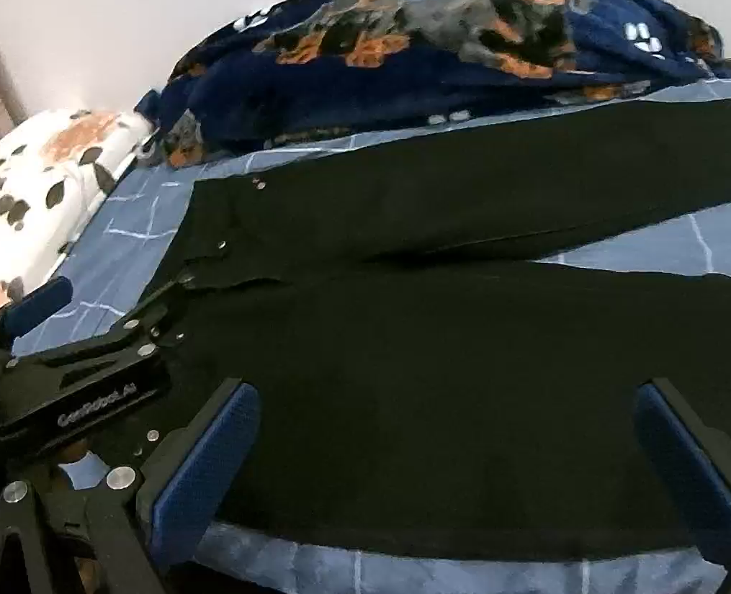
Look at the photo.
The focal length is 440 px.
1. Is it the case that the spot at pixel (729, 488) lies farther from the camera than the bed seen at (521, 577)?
No.
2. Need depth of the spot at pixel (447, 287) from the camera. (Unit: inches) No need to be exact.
Roughly 13in.
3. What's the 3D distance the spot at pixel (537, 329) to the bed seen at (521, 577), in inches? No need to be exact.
Roughly 6in.
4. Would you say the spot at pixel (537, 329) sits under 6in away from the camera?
No.
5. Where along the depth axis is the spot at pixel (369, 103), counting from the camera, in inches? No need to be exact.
Roughly 20in.
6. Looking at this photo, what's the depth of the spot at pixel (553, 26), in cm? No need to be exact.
Roughly 41cm.
